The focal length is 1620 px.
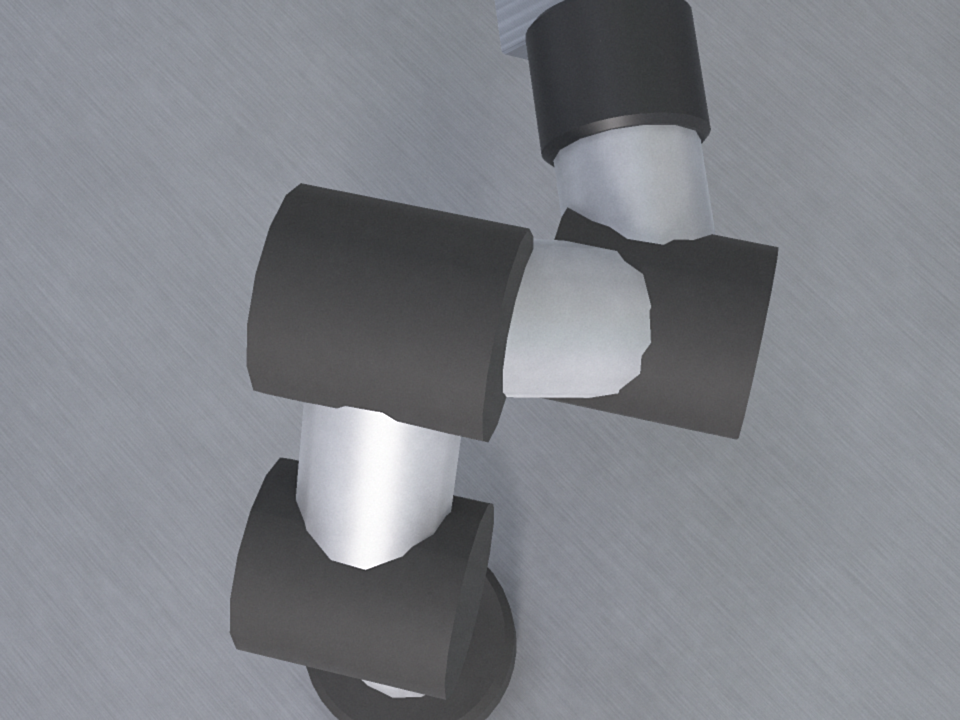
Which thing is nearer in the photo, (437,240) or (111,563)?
(437,240)

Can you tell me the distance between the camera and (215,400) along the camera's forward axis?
0.830 m

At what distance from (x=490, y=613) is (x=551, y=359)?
218 mm

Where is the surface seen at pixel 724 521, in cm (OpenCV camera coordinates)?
(12.0, 7.9, 79.3)

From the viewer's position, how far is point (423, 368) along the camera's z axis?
20.69 inches

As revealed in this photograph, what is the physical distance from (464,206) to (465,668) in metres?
0.249

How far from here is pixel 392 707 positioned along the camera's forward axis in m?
0.740

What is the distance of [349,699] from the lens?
0.742m

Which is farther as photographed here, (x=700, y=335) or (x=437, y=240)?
(x=700, y=335)

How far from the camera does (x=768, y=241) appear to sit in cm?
83.8

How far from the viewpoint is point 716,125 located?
0.860 m

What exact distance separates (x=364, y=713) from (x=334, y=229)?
29.0 centimetres

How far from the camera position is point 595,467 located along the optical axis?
80.5 cm

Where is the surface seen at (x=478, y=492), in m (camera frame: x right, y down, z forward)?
(-0.001, 0.066, 0.805)

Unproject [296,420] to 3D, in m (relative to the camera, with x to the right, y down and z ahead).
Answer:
(-0.094, 0.031, 0.823)

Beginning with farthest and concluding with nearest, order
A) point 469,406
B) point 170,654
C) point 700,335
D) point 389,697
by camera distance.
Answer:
point 170,654, point 389,697, point 700,335, point 469,406

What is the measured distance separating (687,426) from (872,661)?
22.5 centimetres

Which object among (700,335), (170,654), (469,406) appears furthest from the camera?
(170,654)

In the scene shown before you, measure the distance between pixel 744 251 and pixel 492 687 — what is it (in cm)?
25.4

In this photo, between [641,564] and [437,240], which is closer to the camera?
[437,240]

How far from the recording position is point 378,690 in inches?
29.22

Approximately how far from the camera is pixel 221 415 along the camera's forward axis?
0.827 metres

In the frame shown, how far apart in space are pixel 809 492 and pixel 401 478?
30.2 centimetres
